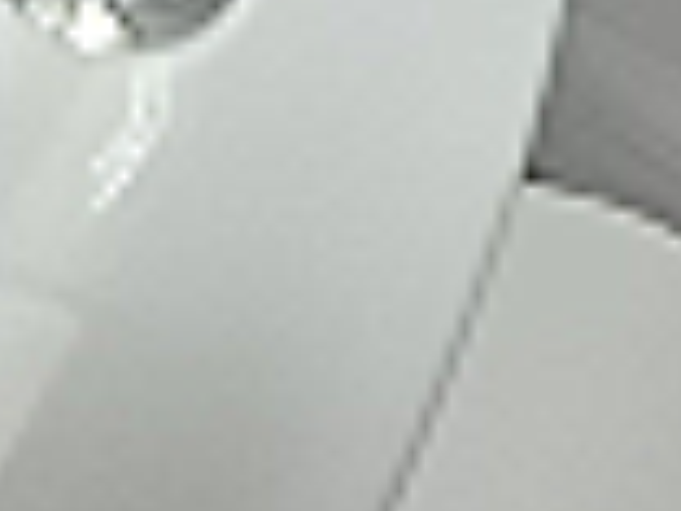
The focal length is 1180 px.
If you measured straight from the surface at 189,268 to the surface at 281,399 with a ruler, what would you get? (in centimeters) 3.5cm
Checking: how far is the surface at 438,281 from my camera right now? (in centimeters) 28.2cm
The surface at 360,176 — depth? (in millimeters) 283mm
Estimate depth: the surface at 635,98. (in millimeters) 683mm
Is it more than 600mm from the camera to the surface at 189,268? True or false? false
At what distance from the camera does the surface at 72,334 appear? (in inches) 10.1in
